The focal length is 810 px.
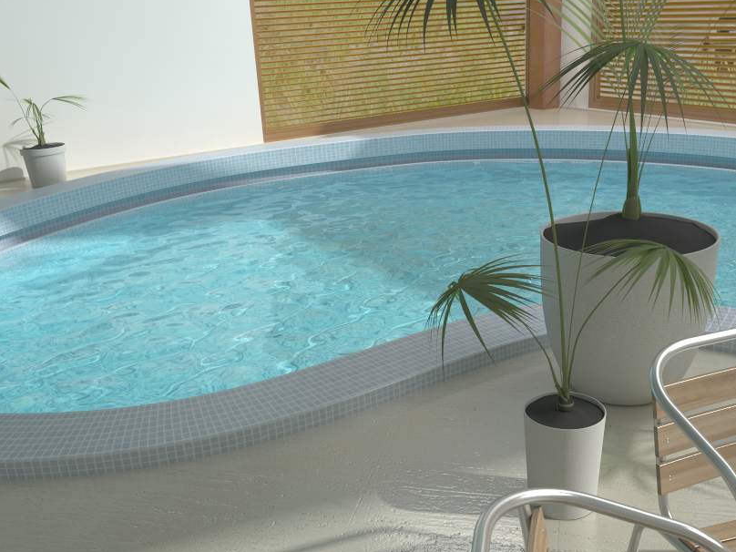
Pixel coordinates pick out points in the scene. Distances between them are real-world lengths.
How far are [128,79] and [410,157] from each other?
3.14 meters

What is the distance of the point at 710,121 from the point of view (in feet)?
30.8

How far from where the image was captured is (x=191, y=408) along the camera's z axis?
3121mm

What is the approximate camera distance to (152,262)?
20.2 feet

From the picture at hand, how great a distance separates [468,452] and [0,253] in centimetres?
510

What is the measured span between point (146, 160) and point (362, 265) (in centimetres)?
397

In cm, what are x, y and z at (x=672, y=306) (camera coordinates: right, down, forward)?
(108, 11, 282)

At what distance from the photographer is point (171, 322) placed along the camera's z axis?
493 cm

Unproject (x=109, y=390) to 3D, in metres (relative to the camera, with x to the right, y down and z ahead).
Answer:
(-1.30, 0.58, 4.10)

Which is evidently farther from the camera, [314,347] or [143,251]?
[143,251]

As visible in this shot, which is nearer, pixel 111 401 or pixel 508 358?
pixel 508 358

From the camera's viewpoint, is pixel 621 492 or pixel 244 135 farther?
pixel 244 135

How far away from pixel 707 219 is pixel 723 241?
64 centimetres

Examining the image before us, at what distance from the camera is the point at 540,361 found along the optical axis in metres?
3.52

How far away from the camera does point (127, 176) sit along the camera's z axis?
7.73m

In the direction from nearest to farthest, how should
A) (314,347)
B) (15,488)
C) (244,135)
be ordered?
(15,488), (314,347), (244,135)

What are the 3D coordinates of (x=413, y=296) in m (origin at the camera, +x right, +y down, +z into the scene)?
(0.29, 0.13, 5.13)

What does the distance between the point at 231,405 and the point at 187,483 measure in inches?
16.5

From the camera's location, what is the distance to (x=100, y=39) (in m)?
8.27

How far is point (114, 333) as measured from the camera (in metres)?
4.82

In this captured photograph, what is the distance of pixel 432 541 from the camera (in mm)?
2386

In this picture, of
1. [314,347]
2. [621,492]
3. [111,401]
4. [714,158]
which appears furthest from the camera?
[714,158]

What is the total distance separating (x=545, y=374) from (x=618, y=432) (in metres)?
0.53
